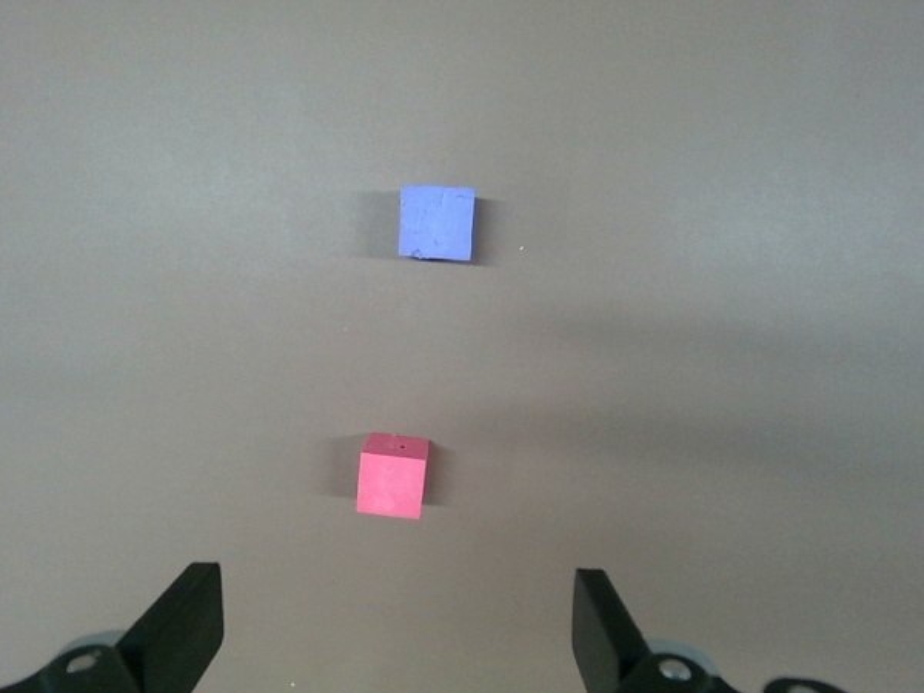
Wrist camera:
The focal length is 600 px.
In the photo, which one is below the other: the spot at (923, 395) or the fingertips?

the fingertips

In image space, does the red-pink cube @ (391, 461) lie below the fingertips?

no

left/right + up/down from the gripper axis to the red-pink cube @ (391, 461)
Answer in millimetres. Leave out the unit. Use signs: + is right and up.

-30, -48

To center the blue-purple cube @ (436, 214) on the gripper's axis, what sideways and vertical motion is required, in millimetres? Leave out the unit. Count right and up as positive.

10, 166

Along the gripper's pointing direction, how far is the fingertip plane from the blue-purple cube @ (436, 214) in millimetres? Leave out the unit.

348

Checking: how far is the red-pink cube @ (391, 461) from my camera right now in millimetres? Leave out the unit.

544

